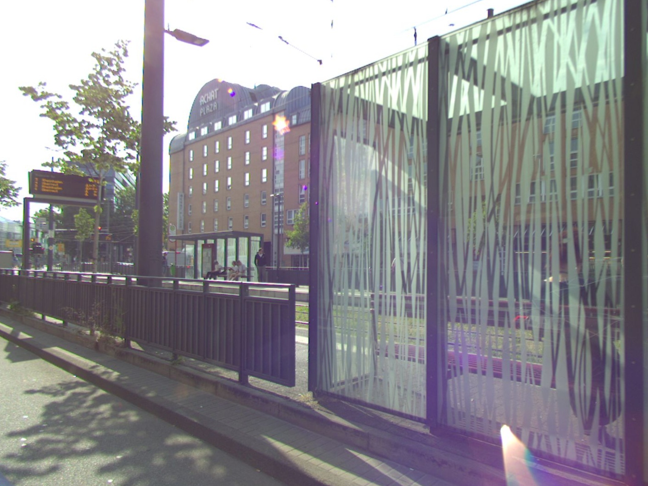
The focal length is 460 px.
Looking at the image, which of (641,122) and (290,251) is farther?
(290,251)

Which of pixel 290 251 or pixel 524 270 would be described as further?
pixel 290 251

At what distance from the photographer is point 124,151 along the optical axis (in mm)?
9713

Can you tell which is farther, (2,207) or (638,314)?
(2,207)

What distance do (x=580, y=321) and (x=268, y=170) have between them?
5063 centimetres

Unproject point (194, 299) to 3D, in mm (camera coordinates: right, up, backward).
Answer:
(-1393, -595, -5050)

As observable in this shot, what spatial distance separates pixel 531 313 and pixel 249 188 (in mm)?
52875

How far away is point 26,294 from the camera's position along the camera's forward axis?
34.4 ft

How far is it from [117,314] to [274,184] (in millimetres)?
51327

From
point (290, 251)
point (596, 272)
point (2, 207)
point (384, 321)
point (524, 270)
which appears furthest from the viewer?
point (290, 251)

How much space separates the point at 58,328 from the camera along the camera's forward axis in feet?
27.5

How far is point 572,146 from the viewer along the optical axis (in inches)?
96.4

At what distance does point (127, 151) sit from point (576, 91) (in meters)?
9.16

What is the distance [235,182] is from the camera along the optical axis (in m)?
63.6

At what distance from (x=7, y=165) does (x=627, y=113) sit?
21.5m

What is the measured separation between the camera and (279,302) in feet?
58.1

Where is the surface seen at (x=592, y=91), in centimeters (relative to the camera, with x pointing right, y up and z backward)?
(144, 79, -238)

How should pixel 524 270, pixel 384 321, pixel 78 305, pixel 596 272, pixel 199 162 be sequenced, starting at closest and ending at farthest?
1. pixel 596 272
2. pixel 524 270
3. pixel 78 305
4. pixel 384 321
5. pixel 199 162

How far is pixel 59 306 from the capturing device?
880 cm

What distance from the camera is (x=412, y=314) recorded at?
42.7 ft

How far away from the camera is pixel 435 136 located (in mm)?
3056

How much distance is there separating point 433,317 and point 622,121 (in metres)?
10.5

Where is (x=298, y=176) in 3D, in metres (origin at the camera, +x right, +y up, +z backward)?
(-2.85, 7.54, -53.83)
